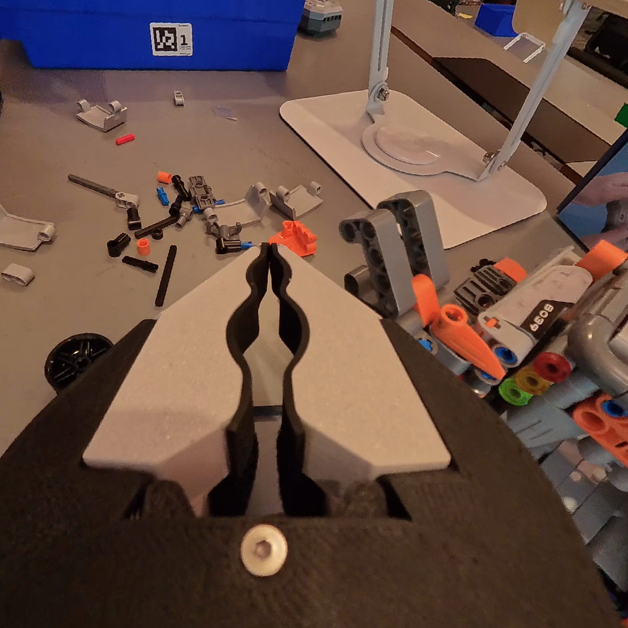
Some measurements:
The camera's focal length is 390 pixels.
Query: What's the camera depth reading for the spot at pixel column 68, row 367 (millimetres)?
Result: 167
Query: What depth would a depth sensor at the camera report for the spot at pixel column 17, row 70 (millimetres)?
Result: 321
Query: Could you estimate how far the spot at pixel column 422, row 280 is from the camera (millimetres)?
Result: 120
Query: Is the gap between the camera and the spot at pixel column 387, row 127 smaller than 460 millimeters? (Y/N)
Result: Y
Query: Tell me the distance between the spot at pixel column 471, row 393 and the spot at pixel column 333, row 426. Measure in millimetres.
Result: 30
Query: How far from the spot at pixel column 215, row 136 is the spot at pixel column 17, row 70 (millimetres)?
Result: 209
